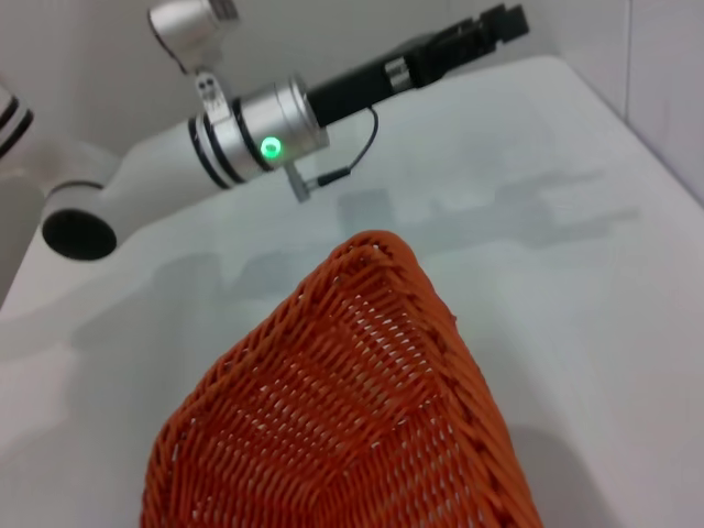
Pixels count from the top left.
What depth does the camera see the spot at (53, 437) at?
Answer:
Estimated at 49.0 cm.
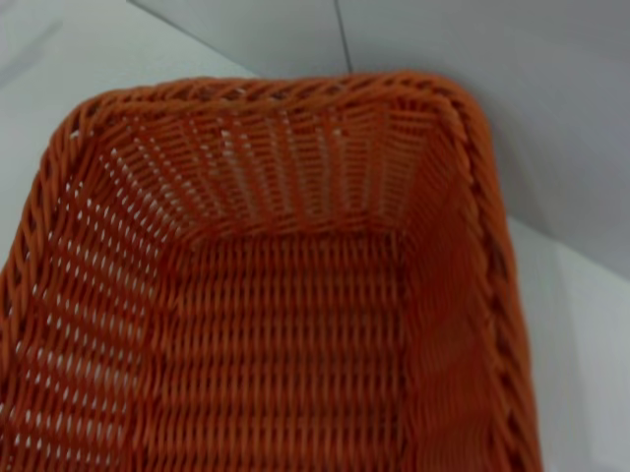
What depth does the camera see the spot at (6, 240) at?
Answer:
Estimated at 40.6 cm.
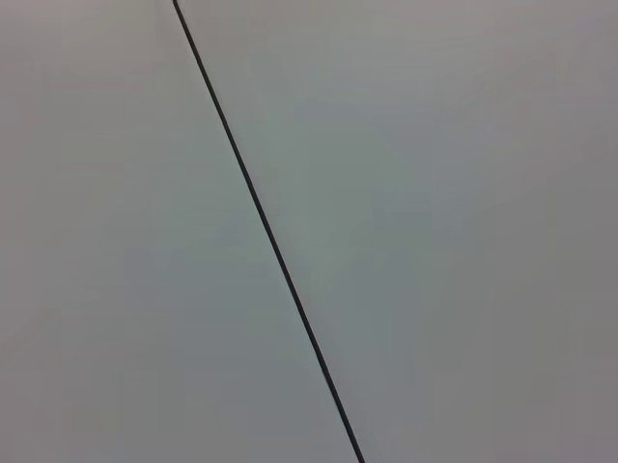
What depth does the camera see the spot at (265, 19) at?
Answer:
Estimated at 42.4 cm.
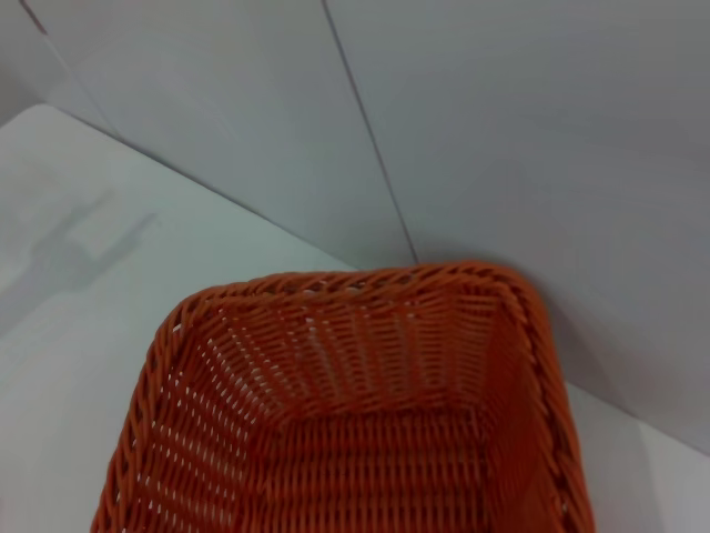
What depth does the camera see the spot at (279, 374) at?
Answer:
Estimated at 42.1 cm.
